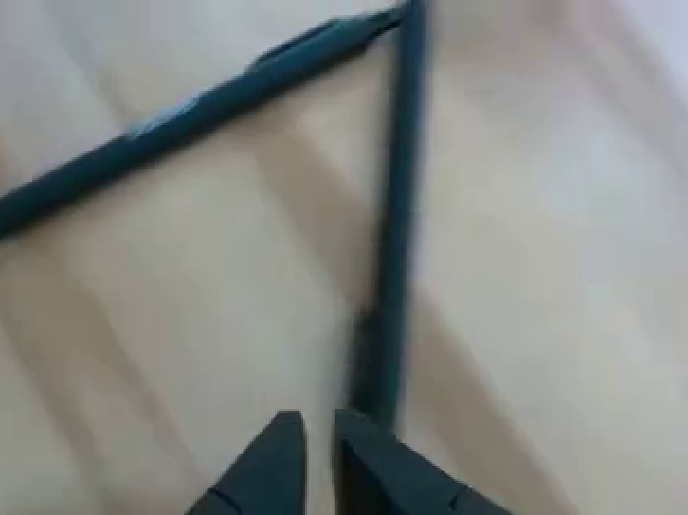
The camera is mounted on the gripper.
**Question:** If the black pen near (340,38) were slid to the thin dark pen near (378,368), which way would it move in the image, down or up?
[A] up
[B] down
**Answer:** B

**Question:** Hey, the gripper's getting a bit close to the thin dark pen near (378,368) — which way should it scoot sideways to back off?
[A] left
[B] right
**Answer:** A

